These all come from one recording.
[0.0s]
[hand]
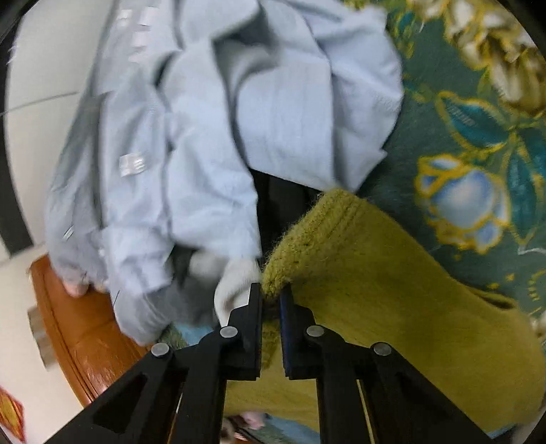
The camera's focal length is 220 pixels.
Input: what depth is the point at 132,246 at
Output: around 16.2 cm
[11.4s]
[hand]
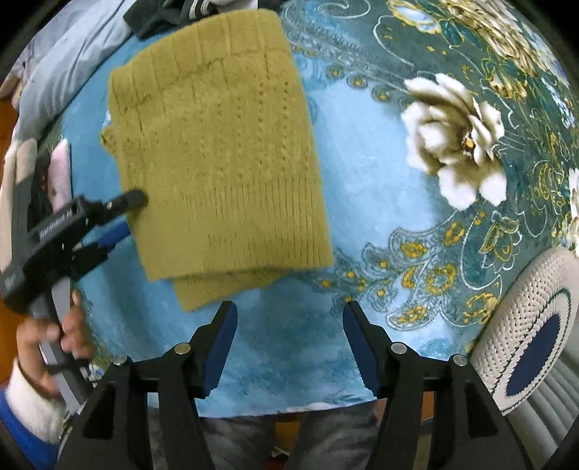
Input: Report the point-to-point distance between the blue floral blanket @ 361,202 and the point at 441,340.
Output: around 21.8 cm
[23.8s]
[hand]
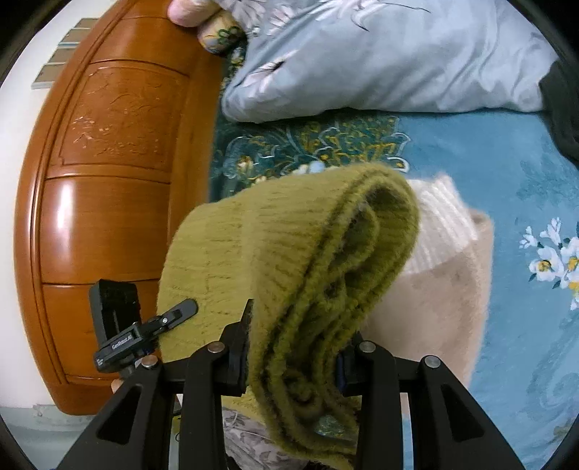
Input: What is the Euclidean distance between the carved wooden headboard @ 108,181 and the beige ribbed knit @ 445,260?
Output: around 63.8 cm
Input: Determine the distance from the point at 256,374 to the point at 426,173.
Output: around 31.4 cm
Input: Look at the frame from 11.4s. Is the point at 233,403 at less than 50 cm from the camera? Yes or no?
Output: yes
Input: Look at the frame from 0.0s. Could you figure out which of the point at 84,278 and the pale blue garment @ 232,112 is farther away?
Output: the point at 84,278
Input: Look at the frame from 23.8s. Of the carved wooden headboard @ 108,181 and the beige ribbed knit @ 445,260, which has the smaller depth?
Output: the beige ribbed knit
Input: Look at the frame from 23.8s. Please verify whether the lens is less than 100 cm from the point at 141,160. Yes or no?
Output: yes
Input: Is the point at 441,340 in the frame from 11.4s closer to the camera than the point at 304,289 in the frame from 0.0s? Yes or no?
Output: no
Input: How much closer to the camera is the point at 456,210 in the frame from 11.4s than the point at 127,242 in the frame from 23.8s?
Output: 24.7 cm
